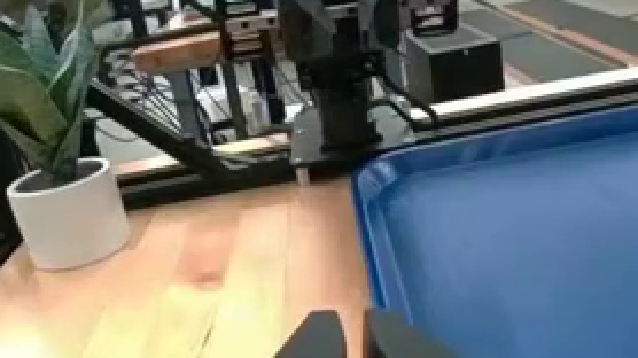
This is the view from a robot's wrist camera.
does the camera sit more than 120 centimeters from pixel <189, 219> no
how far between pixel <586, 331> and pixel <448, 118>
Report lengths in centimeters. 41.9 centimeters
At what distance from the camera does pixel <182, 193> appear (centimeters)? 76.7 centimeters
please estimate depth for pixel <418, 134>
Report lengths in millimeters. 779 millimeters
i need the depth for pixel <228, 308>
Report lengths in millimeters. 520 millimeters
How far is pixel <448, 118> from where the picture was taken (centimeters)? 80.3 centimeters
